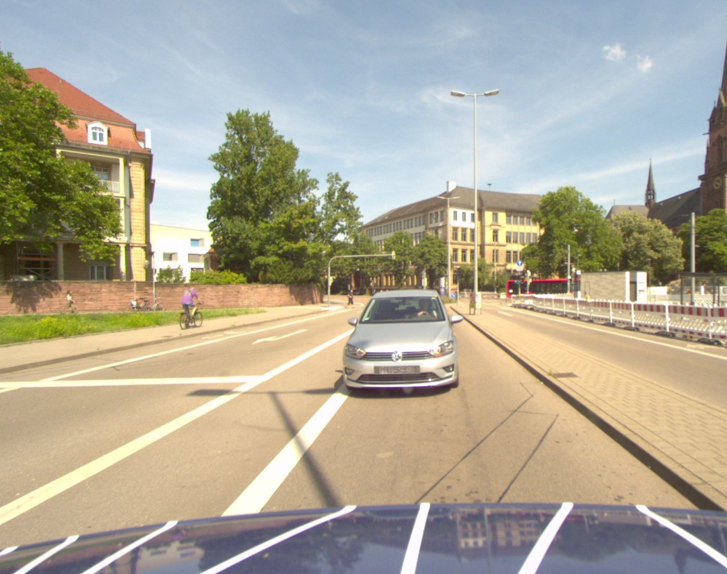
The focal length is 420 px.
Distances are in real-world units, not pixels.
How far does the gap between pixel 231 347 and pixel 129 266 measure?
120ft

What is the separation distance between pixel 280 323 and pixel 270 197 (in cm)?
2746

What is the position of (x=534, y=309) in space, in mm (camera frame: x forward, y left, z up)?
(31362, -13593, -1774)

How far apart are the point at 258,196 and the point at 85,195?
21045 millimetres

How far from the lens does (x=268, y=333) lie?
1861 cm

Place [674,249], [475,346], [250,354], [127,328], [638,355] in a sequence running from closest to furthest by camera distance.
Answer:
[638,355], [475,346], [250,354], [127,328], [674,249]

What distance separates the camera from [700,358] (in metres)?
8.94

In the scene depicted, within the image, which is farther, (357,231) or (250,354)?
(357,231)

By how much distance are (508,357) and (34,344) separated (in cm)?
1427

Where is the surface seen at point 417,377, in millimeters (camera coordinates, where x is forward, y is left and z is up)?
(6184, -842, -1352)

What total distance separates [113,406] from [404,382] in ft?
15.7

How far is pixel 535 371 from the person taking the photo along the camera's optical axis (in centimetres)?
749

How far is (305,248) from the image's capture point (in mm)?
44568

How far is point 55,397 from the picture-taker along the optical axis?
27.2 feet

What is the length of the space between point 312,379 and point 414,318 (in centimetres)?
246

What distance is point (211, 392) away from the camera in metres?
7.82

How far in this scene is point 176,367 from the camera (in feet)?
36.3

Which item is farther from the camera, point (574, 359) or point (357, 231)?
point (357, 231)

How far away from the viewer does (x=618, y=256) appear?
237 ft

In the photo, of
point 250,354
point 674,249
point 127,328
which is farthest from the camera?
point 674,249

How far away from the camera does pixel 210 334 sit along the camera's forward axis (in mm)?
18696

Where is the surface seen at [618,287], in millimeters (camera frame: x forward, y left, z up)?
(27403, -18093, 5)

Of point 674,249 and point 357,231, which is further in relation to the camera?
point 674,249
